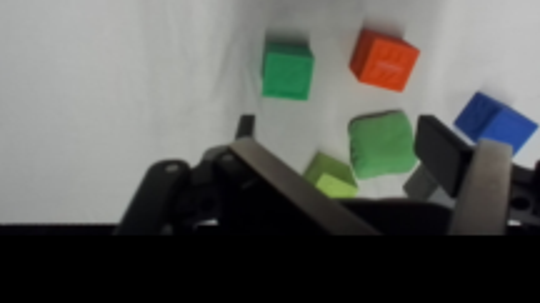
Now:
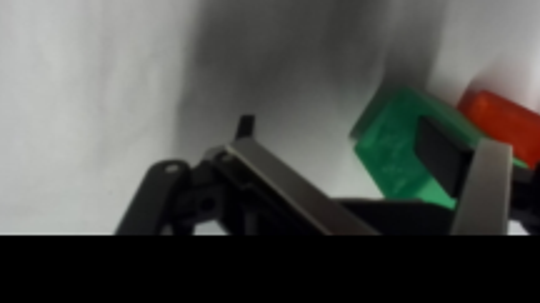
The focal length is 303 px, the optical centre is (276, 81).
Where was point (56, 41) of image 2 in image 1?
[191, 40]
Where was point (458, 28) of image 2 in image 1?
[379, 3]
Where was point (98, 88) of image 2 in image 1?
[211, 59]
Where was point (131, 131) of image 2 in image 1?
[227, 78]
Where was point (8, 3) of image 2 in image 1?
[171, 27]
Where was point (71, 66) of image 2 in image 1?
[198, 51]
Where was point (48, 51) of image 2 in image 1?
[189, 45]
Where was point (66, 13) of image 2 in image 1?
[194, 28]
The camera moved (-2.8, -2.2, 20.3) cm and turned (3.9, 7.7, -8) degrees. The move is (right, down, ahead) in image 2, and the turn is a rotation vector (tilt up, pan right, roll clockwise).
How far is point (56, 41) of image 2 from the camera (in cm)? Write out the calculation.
In image 1: (191, 40)
Lens distortion: small
Corrected for the turn = (191, 40) rotated by (-3.9, -7.7, 8) degrees = (152, 45)
Disparity in x = 152 - 56 = 96 px
Pixels from centre = 152 - 276 = -124 px
Depth = (focal length × move right - pixels from centre × move ahead) / disparity = (303 × (-2.8) - (-124) × 20.3) / 96 = (-848.4 - (-2517.2)) / 96 = 1668.8 / 96 = 17.4 cm
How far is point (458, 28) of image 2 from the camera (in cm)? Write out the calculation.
In image 1: (379, 3)
Lens distortion: small
Corrected for the turn = (379, 3) rotated by (-3.9, -7.7, 8) degrees = (342, 39)
Disparity in x = 342 - 458 = -116 px
Pixels from centre = 342 - 276 = 66 px
Depth = (focal length × move right - pixels from centre × move ahead) / disparity = (303 × (-2.8) - 66 × 20.3) / (-116) = (-848.4 - 1339.8) / (-116) = -2188.2 / (-116) = 18.9 cm
